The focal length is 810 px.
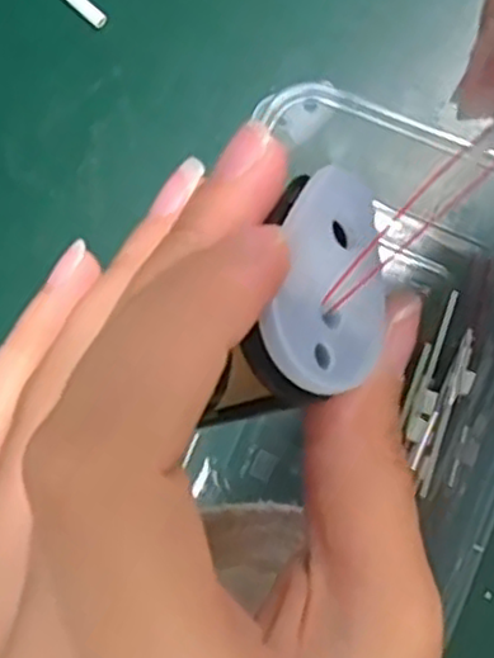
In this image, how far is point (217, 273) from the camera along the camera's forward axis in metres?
0.098

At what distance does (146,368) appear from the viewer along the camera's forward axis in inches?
3.47

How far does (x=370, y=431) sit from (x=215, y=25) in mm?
239

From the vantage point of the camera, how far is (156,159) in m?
0.315

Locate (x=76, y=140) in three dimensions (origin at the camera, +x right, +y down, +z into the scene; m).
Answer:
(-0.067, -0.075, 0.315)

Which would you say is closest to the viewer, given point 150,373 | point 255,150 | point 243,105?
point 150,373

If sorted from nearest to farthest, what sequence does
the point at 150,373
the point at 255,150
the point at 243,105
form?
the point at 150,373, the point at 255,150, the point at 243,105

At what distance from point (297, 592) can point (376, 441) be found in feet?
0.082

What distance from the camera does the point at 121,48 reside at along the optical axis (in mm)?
318

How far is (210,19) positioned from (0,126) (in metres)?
0.094

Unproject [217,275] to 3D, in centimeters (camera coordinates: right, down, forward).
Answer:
(-0.4, -0.7, 9.8)

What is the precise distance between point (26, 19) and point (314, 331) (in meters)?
0.261

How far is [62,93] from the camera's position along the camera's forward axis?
1.037ft

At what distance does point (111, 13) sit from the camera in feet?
1.044

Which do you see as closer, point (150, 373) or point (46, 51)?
point (150, 373)

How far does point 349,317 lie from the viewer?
11.8cm

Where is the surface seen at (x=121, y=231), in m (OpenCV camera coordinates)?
(-0.050, -0.039, 0.317)

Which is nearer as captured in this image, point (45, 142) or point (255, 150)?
point (255, 150)

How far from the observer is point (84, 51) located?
1.040ft

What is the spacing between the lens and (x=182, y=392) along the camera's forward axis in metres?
0.089

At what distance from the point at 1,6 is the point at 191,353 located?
278 millimetres
